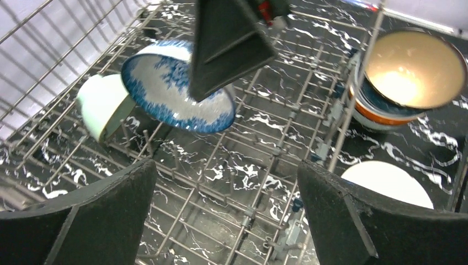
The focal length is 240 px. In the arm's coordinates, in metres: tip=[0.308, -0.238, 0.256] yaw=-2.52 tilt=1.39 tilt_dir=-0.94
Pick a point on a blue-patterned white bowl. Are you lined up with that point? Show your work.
Blue-patterned white bowl: pixel (155, 69)
Where the gripper would land if lowered vertically: (234, 225)
Offset right in the picture ≈ -0.078 m
Offset up in the picture ≈ 0.128 m
Picture right, in the arm's axes = (cos(yaw), sin(yaw)) = (cos(-2.52), sin(-2.52)) = (-0.813, -0.582)
Picture up, in the arm's axes = (-sin(yaw), cos(yaw)) = (0.582, -0.813)
Move = offset right × picture right + offset up × picture up = -0.078 × (-0.813, -0.582) + 0.128 × (0.582, -0.813) = (0.138, -0.059) m
Target = tip + move = (0.308, -0.238) + (0.138, -0.059) = (0.446, -0.297) m
Length of the move = √(0.138² + (-0.059)²) = 0.150 m
Lined up (within 0.02 m)? 0.150 ≥ 0.02, so no
